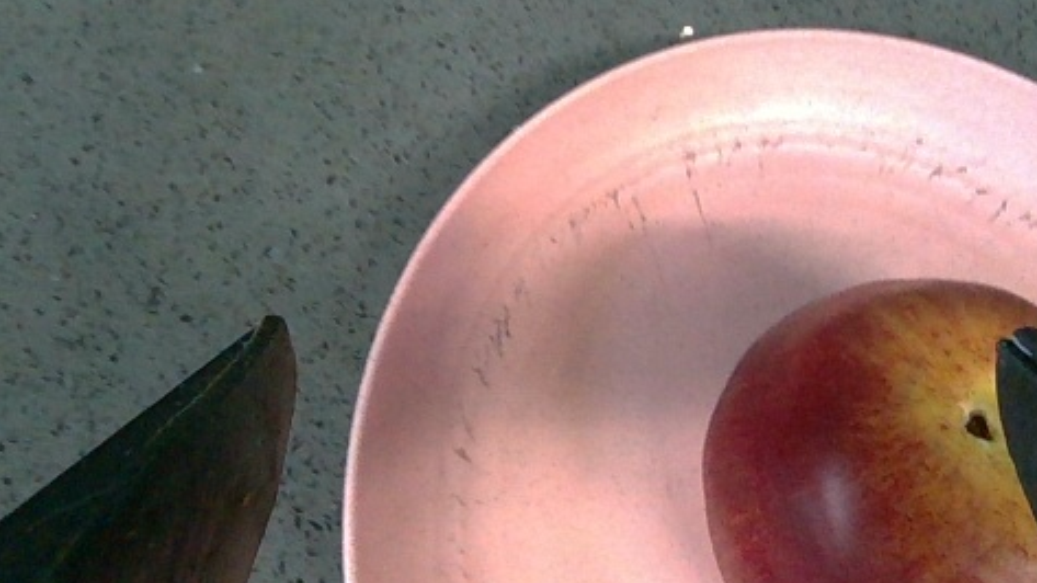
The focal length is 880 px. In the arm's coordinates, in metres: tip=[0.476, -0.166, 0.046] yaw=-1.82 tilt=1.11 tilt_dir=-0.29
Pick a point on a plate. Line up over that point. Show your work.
Plate: pixel (737, 178)
Spot straight below the gripper: (546, 539)
Offset right in the picture ≈ 0.049 m
Offset up in the picture ≈ 0.090 m
Picture right, in the arm's axes = (cos(yaw), sin(yaw)) = (cos(-1.82), sin(-1.82)) = (-0.247, -0.969)
Picture up, in the arm's axes = (-sin(yaw), cos(yaw)) = (0.969, -0.247)
Move = offset right × picture right + offset up × picture up = 0.049 × (-0.247, -0.969) + 0.090 × (0.969, -0.247) = (0.075, -0.070) m
Goal = tip + move = (0.476, -0.166) + (0.075, -0.070) = (0.551, -0.236) m
Length of the move = √(0.075² + (-0.070)²) = 0.103 m
Already lined up (within 0.02 m)? 0.103 ≥ 0.02, so no
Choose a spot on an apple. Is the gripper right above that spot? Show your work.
Apple: pixel (882, 557)
Spot straight below the gripper: (546, 539)
Offset right in the picture ≈ 0.044 m
Offset up in the picture ≈ -0.015 m
Picture right, in the arm's axes = (cos(yaw), sin(yaw)) = (cos(-1.82), sin(-1.82)) = (-0.247, -0.969)
Picture up, in the arm's axes = (-sin(yaw), cos(yaw)) = (0.969, -0.247)
Move = offset right × picture right + offset up × picture up = 0.044 × (-0.247, -0.969) + (-0.015) × (0.969, -0.247) = (-0.025, -0.039) m
Goal = tip + move = (0.476, -0.166) + (-0.025, -0.039) = (0.451, -0.205) m
Length of the move = √((-0.025)² + (-0.039)²) = 0.046 m
Lined up (within 0.02 m)? 0.046 ≥ 0.02, so no
